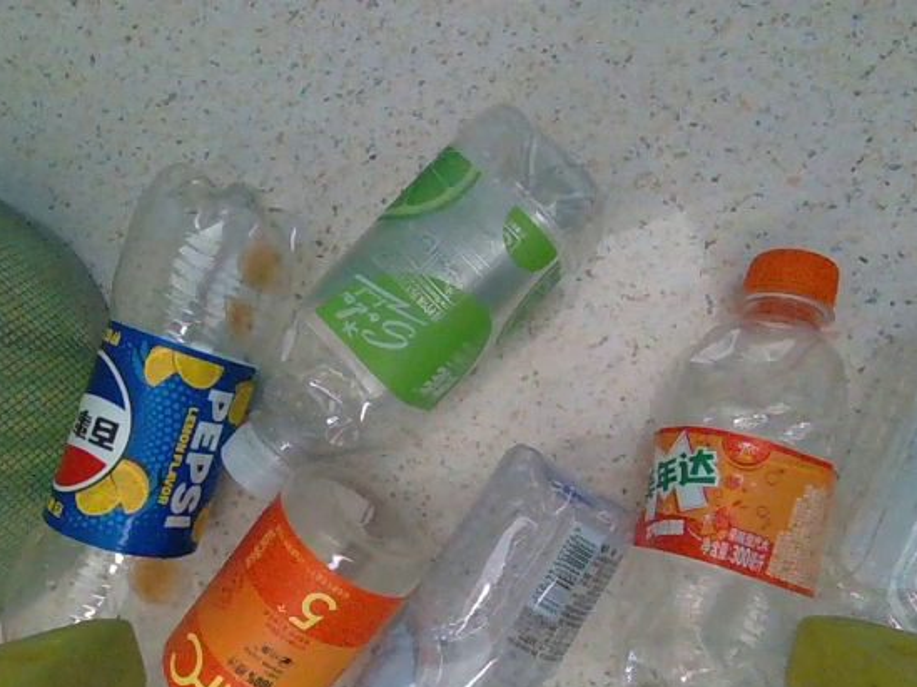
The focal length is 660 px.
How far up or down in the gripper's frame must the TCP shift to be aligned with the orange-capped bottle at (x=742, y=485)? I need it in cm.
3.6 cm down
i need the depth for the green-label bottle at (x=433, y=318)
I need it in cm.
21.3 cm
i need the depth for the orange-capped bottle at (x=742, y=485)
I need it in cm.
19.7 cm
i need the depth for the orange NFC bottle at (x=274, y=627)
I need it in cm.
20.8 cm
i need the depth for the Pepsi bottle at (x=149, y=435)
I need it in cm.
22.8 cm
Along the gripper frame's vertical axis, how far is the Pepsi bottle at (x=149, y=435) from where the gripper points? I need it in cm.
3.7 cm down
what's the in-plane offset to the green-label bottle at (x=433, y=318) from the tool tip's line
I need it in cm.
0.8 cm left, 0.4 cm up
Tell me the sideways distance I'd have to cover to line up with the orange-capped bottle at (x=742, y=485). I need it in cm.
8.6 cm right
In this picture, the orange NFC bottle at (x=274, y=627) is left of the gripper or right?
left
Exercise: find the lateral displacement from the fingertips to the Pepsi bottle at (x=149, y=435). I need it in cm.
10.8 cm left
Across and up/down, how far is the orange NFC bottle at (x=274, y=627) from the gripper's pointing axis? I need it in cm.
5.8 cm left, 8.3 cm down
